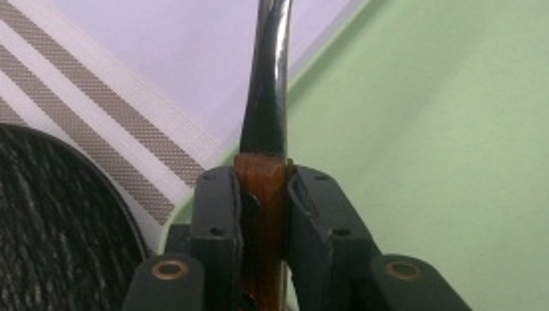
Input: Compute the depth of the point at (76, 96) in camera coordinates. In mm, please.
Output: 226
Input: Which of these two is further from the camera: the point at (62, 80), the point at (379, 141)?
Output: point at (62, 80)
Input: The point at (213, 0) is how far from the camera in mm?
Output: 236
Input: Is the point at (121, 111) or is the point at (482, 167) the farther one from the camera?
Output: point at (121, 111)
